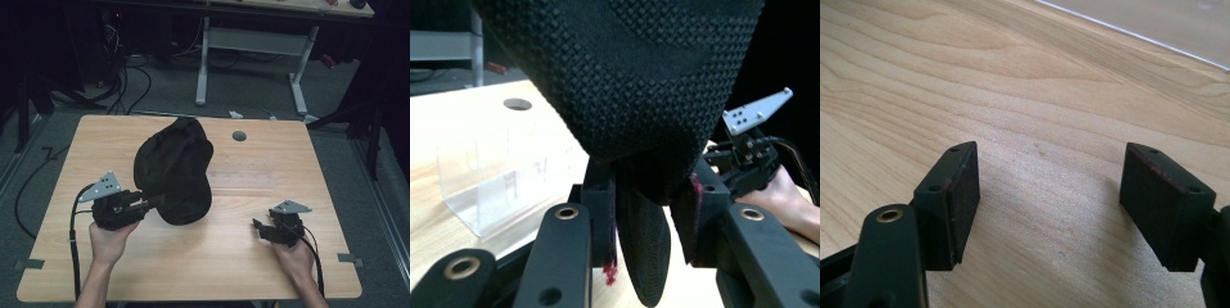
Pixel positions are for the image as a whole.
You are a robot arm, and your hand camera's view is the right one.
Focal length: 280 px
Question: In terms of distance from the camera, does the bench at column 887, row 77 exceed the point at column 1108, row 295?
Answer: yes

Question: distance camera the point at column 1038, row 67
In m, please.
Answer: Depth: 0.15 m.

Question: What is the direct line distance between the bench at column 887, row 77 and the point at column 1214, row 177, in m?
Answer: Just about 0.17 m.

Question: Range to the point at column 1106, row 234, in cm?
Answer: Roughly 11 cm from the viewpoint.

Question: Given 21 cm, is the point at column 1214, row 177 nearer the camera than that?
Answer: yes

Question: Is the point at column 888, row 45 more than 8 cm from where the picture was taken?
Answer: yes

